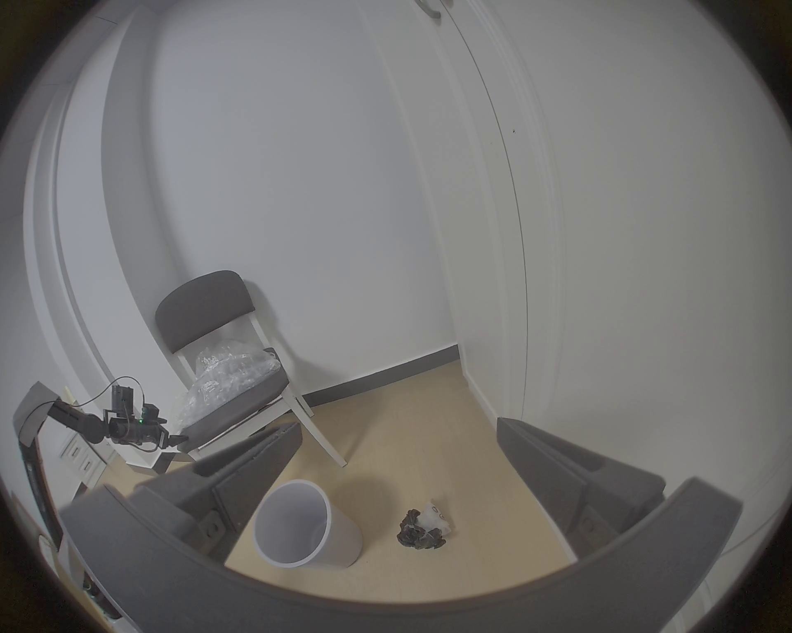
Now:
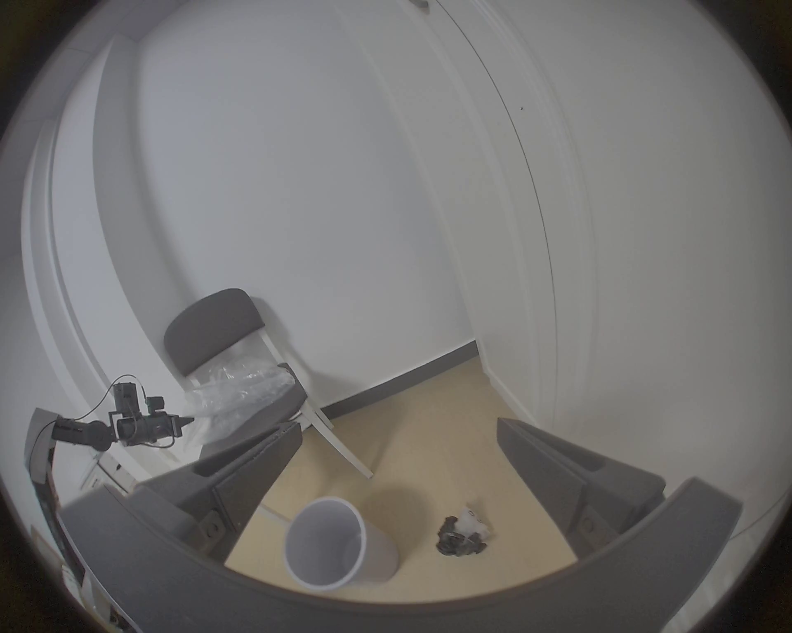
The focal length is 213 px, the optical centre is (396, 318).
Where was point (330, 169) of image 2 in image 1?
[333, 163]
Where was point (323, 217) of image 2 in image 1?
[321, 210]
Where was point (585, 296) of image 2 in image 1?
[551, 317]
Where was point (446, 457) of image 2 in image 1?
[418, 453]
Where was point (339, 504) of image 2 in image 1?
[311, 488]
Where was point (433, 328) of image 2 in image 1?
[418, 328]
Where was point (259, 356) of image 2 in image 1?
[247, 341]
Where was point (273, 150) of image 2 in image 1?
[279, 139]
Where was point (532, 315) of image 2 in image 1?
[506, 327]
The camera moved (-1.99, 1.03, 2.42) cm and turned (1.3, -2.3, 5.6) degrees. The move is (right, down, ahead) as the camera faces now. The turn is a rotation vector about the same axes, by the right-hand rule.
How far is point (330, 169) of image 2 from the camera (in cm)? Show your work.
In image 1: (333, 163)
Lens distortion: too large to triangulate
Estimated depth ≈ 65.0 cm
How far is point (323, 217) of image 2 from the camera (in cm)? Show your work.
In image 1: (321, 210)
Lens distortion: too large to triangulate
Estimated depth ≈ 71.0 cm
